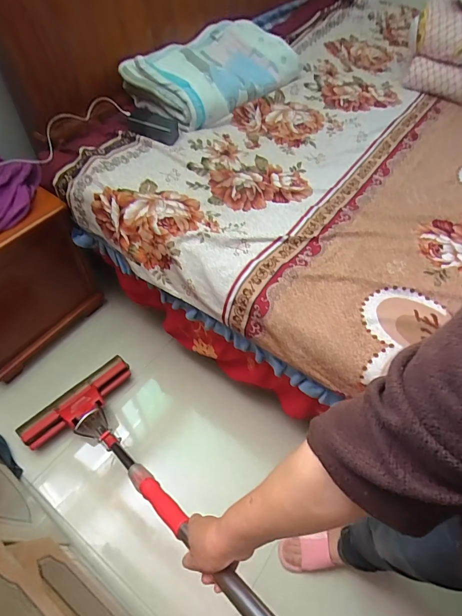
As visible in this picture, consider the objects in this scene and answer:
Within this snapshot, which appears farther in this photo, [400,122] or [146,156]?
[400,122]

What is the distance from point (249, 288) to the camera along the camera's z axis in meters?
0.76

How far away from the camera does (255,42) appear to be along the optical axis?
1121mm

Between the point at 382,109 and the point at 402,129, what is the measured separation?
5.37 inches

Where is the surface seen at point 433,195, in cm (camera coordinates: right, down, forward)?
(52.5, -29.3, 93.8)

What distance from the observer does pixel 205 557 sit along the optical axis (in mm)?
420

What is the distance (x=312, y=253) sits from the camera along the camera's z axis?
80.7 cm

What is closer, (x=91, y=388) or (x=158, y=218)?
(x=158, y=218)

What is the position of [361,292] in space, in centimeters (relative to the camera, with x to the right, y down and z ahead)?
(27.0, -3.1, 74.5)

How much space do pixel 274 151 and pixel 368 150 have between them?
0.27 m

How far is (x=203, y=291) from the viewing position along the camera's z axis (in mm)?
793

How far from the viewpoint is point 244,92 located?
105.6cm

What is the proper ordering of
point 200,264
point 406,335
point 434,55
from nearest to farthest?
point 406,335 < point 200,264 < point 434,55

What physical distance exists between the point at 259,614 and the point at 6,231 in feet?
2.86

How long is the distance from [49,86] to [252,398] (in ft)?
3.27

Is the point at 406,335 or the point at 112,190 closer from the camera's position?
the point at 406,335

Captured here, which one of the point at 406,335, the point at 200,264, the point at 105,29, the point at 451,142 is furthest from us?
the point at 451,142

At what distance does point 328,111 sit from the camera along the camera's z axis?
1136 mm

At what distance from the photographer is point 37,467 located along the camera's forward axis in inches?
39.06

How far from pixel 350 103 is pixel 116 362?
1.12 metres

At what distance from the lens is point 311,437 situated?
1.072 feet

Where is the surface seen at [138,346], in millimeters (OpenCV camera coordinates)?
(-322, 133, 1258)

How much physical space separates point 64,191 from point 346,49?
1.26 m
